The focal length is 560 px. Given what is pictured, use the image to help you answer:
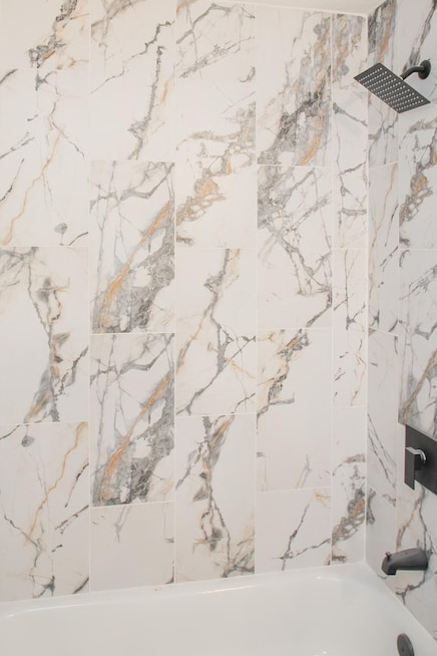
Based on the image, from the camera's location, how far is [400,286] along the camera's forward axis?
71.8 inches

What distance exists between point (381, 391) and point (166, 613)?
103 centimetres

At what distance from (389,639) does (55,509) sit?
1.13 metres

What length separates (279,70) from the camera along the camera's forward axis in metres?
1.90

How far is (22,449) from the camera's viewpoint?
1.77 m

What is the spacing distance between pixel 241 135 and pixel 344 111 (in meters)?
0.39

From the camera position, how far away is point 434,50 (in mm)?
1621

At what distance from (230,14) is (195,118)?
366mm

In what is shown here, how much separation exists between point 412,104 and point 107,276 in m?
1.05

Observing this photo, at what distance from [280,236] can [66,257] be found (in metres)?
0.72

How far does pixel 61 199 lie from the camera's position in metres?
1.75

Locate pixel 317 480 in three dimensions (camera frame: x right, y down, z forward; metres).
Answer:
(0.35, 0.54, 2.02)

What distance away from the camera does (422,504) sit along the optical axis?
5.64ft

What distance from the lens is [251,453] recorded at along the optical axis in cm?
195

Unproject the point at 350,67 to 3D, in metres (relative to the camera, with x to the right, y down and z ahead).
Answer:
(0.46, -0.91, 1.97)

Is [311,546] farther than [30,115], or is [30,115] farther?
[311,546]

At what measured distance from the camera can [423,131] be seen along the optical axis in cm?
168

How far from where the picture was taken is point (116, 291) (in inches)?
71.1

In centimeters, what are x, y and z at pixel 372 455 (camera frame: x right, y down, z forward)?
(54, 45, 202)
